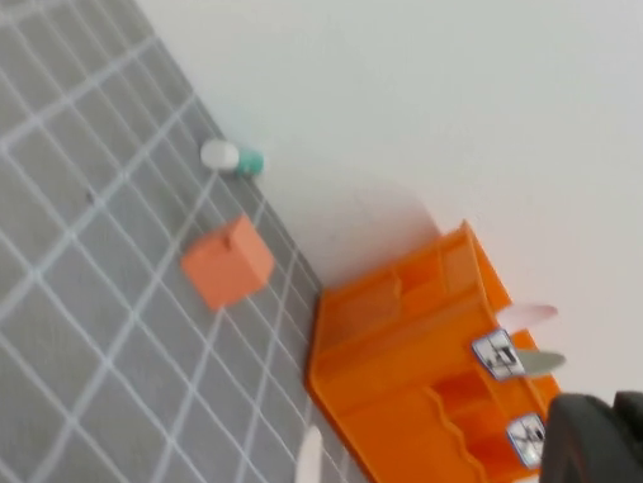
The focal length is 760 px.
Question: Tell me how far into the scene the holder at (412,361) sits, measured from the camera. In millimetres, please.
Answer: Approximately 498 mm.

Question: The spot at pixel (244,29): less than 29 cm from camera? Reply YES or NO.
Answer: NO.

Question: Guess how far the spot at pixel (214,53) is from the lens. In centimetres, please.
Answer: Approximately 59.1 cm.

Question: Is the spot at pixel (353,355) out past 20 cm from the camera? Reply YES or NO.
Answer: YES.

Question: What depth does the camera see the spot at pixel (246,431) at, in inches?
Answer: Approximately 16.4 in.

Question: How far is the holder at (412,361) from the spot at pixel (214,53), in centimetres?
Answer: Approximately 28.0 cm.

